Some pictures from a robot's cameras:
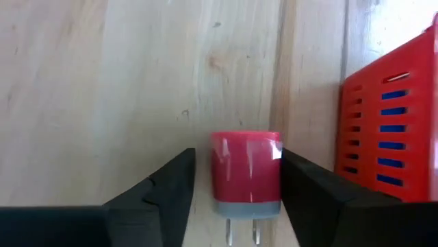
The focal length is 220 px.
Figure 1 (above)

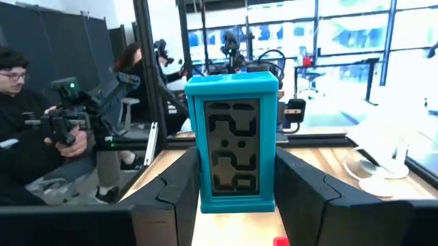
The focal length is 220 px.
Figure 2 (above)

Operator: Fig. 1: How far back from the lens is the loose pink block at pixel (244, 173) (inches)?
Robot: It's about 3.5 inches away.
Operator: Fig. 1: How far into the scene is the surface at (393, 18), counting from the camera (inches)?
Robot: The surface at (393, 18) sits about 5.7 inches away.
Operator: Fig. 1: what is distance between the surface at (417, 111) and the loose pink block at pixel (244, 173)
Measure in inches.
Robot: About 2.6 inches apart.
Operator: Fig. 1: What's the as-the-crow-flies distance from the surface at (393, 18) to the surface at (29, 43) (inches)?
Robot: Looks like 8.1 inches.
